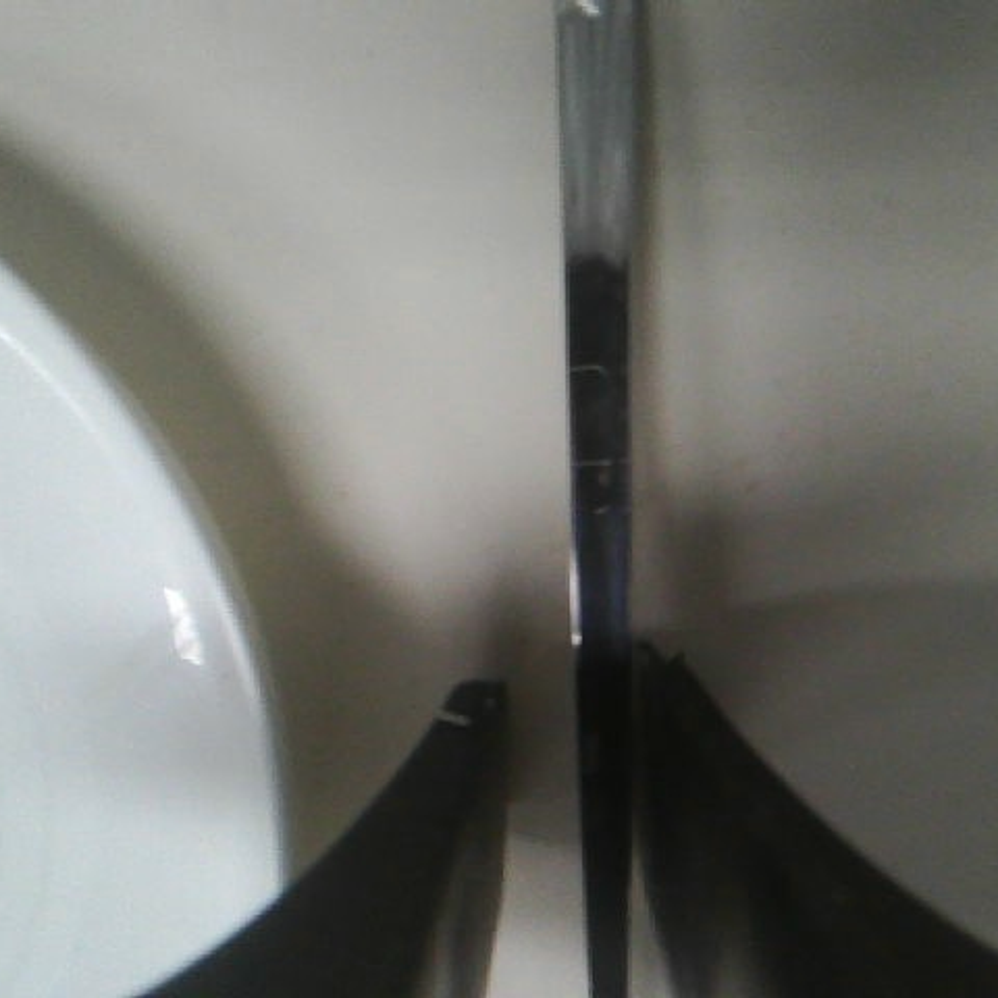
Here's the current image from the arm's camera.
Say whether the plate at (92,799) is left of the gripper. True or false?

true

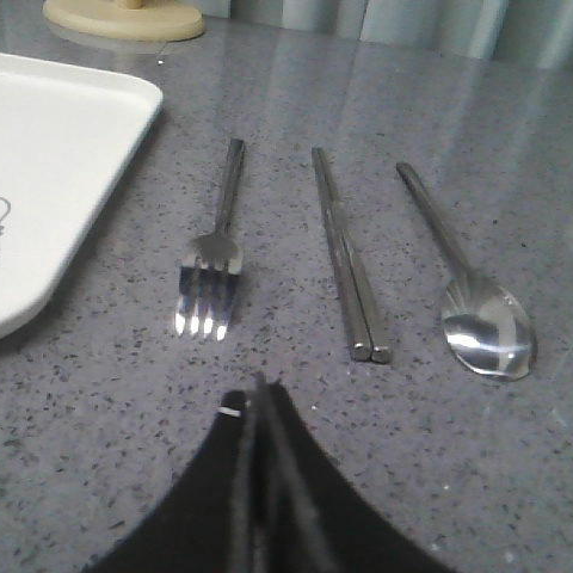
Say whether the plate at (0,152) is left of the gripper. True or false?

true

